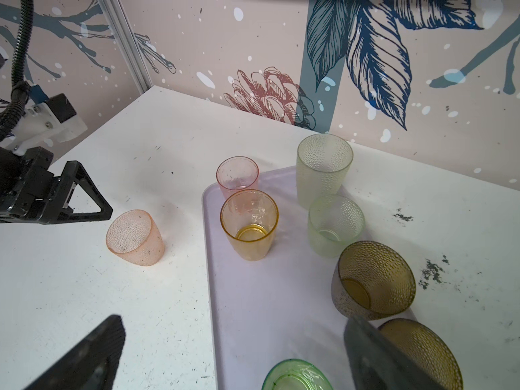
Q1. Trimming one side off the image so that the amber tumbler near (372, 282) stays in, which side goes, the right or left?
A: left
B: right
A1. A

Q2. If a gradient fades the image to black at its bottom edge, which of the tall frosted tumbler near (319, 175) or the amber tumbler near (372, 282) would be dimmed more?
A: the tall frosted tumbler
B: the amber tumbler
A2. B

